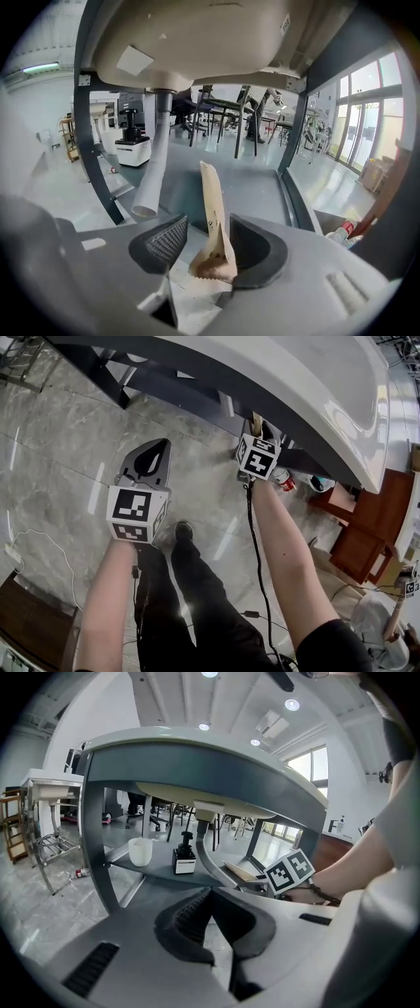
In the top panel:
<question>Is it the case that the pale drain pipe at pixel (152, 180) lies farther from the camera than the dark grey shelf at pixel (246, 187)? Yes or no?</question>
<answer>No.</answer>
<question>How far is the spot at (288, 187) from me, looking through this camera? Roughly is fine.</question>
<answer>20 centimetres.</answer>
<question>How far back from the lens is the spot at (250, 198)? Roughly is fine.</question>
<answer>17 centimetres.</answer>
